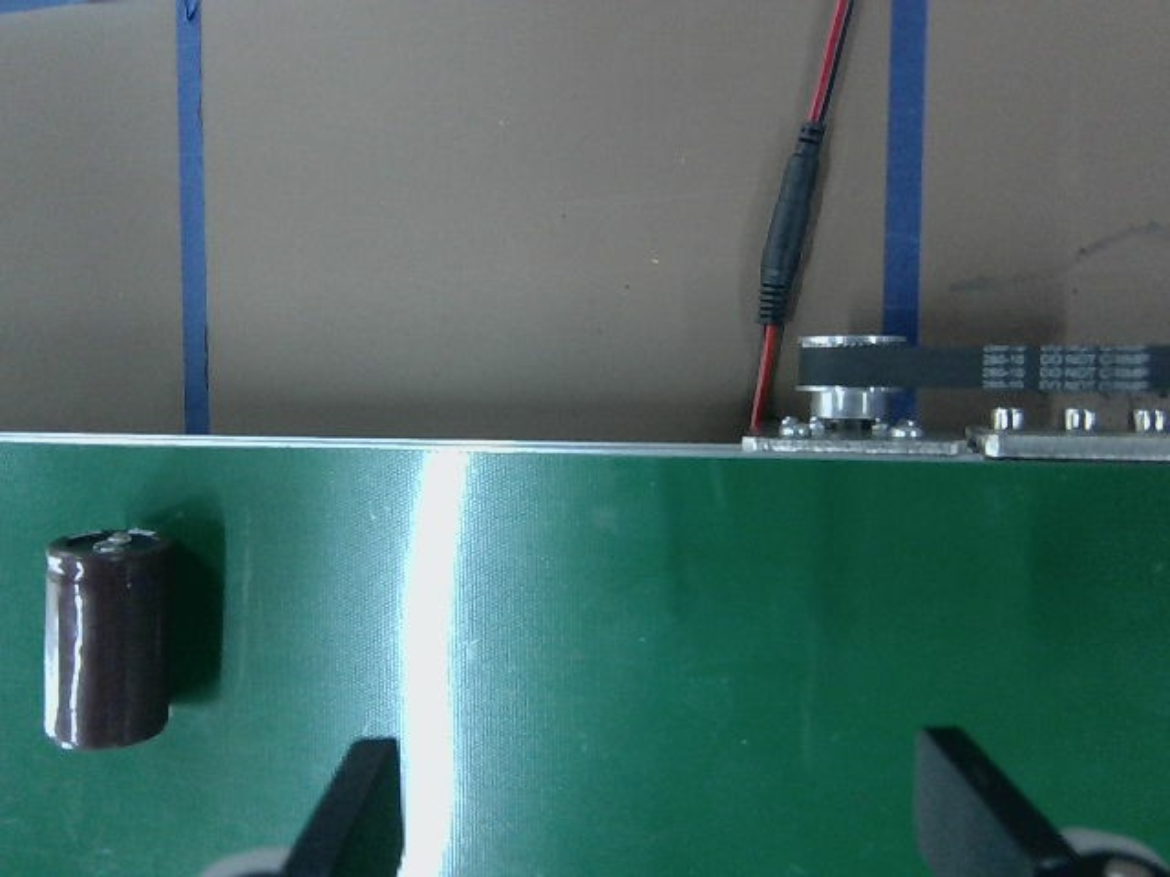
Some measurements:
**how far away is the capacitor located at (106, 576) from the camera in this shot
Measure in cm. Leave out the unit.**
22.6

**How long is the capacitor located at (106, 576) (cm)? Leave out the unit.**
5.9

